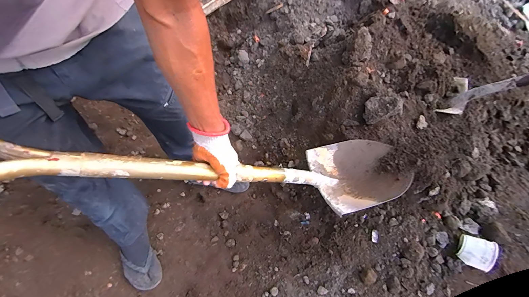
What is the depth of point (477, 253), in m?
0.74
